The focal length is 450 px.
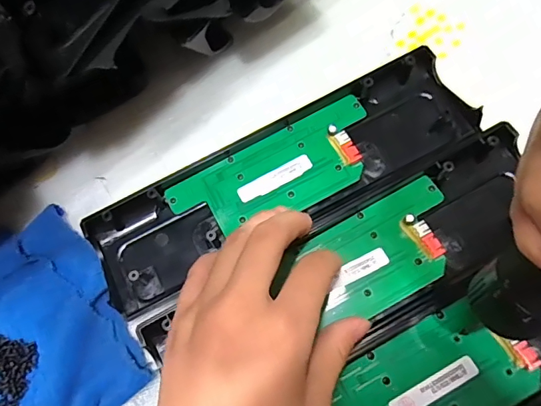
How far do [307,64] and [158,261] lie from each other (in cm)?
17.1

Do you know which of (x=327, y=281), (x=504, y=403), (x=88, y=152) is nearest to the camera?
(x=327, y=281)

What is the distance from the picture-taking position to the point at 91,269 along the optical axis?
10.81 inches

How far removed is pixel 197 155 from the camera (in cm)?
30.6

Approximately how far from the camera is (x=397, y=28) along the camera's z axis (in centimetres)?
32.5

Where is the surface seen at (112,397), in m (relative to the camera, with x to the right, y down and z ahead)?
(-0.089, 0.110, 0.250)

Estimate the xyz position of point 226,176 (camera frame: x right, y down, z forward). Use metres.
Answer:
(-0.028, -0.017, 0.286)

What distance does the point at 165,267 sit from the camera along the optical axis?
278mm

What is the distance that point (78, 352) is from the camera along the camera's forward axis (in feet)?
0.846

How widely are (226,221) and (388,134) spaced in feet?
0.390

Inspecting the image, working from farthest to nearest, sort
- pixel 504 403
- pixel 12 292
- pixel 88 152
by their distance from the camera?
pixel 88 152, pixel 12 292, pixel 504 403

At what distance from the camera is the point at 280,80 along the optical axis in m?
0.321

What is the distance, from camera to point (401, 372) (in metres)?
0.241

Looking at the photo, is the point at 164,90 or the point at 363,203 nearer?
the point at 363,203

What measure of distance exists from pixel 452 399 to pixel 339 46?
0.232 m

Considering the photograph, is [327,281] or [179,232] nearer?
[327,281]

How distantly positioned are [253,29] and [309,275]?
0.669 feet

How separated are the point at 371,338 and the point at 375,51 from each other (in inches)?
7.66

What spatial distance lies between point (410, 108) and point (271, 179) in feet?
0.337

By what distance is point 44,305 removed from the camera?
270mm

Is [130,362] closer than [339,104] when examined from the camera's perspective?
Yes

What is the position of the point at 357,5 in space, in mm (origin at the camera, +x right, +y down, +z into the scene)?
(63, -143, 333)

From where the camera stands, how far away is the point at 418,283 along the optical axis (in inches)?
10.10
